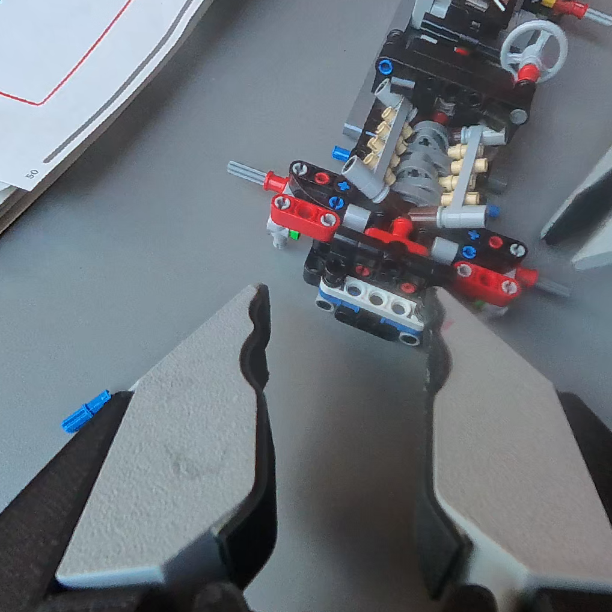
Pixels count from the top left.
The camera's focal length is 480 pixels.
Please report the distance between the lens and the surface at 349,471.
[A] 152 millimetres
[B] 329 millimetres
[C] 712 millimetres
[A]

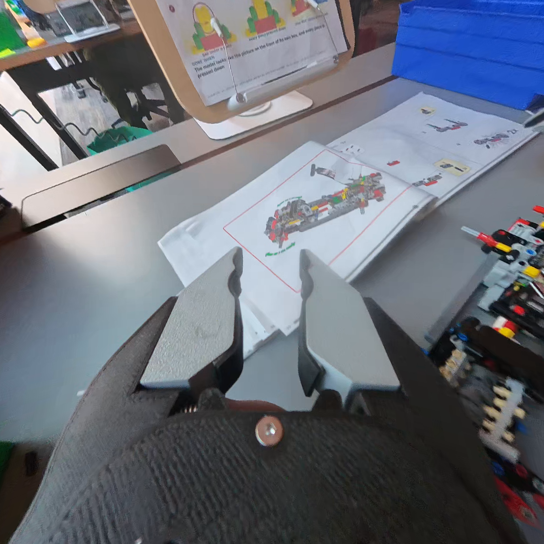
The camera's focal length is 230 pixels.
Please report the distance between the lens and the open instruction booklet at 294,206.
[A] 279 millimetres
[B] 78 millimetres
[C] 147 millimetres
[A]

